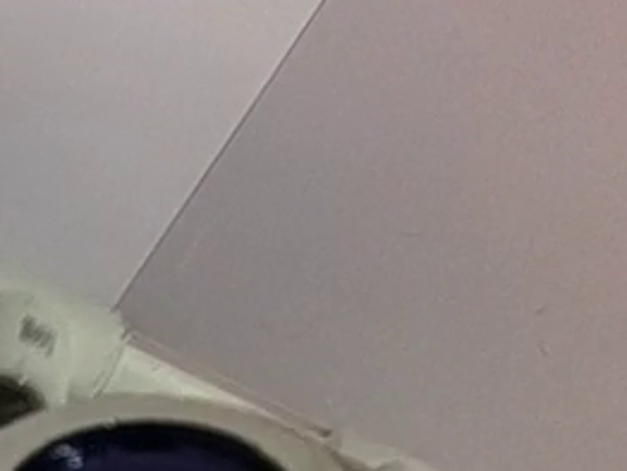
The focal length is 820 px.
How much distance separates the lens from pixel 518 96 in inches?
30.98

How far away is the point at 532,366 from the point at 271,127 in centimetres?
39.3

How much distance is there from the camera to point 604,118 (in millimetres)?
741

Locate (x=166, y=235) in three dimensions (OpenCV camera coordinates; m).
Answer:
(-0.180, -0.001, 0.987)

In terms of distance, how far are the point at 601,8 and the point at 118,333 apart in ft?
2.17

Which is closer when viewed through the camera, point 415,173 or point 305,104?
point 415,173

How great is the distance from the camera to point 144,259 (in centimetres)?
99.2

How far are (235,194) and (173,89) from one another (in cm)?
15.9

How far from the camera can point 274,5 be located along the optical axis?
0.86 metres

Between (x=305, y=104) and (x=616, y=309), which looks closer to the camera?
(x=616, y=309)

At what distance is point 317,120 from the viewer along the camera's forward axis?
2.945 feet

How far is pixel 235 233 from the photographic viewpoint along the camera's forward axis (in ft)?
3.08

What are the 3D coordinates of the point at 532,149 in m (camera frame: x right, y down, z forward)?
(0.213, -0.085, 0.775)

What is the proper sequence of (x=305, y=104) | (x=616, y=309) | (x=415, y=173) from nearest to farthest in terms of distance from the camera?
(x=616, y=309) < (x=415, y=173) < (x=305, y=104)

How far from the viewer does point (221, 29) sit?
2.729 ft

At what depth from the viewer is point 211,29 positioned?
825 millimetres

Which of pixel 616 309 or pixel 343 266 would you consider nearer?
pixel 616 309

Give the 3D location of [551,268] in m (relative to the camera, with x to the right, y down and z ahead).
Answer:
(0.226, 0.028, 0.755)

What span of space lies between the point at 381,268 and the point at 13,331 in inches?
25.50

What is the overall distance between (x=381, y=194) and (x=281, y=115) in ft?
0.52

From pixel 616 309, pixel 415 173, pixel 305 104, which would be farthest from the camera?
pixel 305 104

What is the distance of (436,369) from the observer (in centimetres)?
80.2

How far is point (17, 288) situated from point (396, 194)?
639mm
